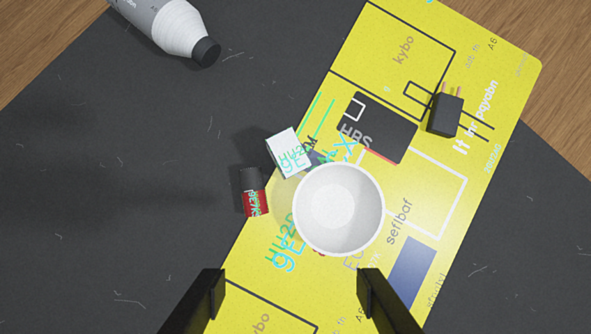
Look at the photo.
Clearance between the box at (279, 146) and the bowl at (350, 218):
0.4 cm
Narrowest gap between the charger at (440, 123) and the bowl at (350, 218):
9.7 cm
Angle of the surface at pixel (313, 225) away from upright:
49°
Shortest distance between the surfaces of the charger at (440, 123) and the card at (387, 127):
0.8 cm
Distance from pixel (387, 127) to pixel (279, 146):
14.6 cm
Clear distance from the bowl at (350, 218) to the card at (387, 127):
4.1 cm
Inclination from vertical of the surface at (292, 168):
90°
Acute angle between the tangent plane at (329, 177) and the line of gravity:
43°
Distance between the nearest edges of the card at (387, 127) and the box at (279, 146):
5.4 cm
